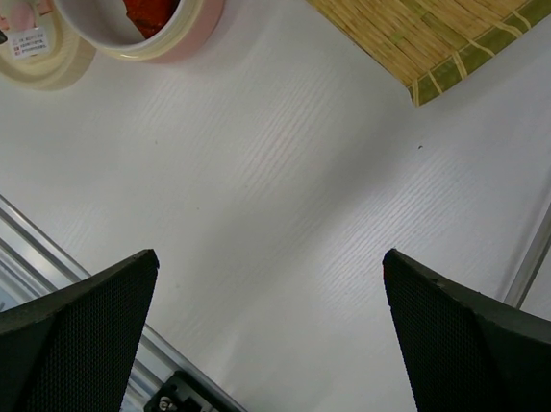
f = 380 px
the pink handle from gripper fingertips: 30 centimeters
